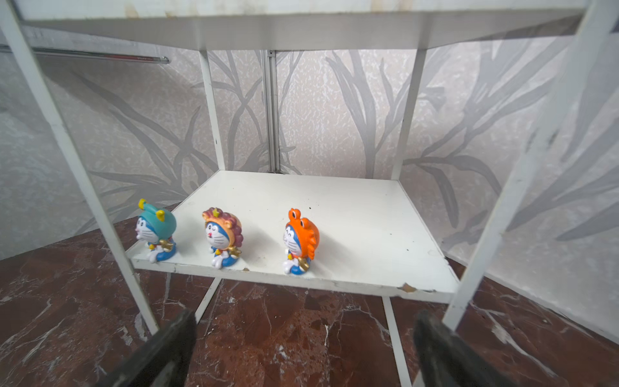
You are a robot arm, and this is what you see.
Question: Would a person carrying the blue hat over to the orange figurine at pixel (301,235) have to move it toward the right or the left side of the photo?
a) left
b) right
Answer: b) right

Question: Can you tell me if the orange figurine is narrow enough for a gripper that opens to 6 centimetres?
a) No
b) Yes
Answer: b) Yes

